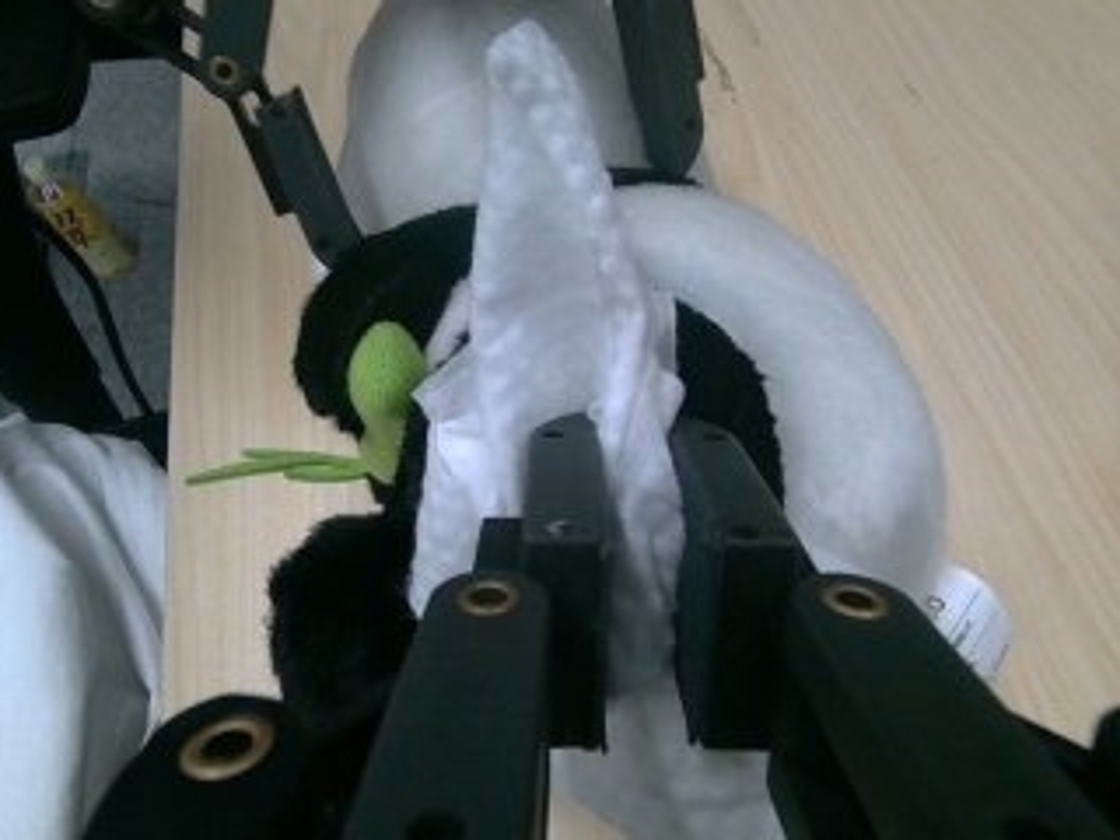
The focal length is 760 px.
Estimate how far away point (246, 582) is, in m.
0.256
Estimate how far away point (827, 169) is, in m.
0.334
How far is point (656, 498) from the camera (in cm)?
9.0
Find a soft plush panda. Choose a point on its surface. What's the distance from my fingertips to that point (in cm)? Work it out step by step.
Where the fingertips would meet: pixel (609, 464), depth ~ 11.2 cm
Soft plush panda: pixel (743, 337), depth ~ 13.1 cm
Ahead = object depth - fingertip depth = 13.1 - 11.2 = 1.9 cm
Right of the fingertips ~ 2.5 cm
Down from the fingertips ~ -2.1 cm
Distance = sqrt(ahead**2 + right**2 + down**2) = sqrt(1.9**2 + 2.5**2 + (-2.1)**2) = 3.8 cm
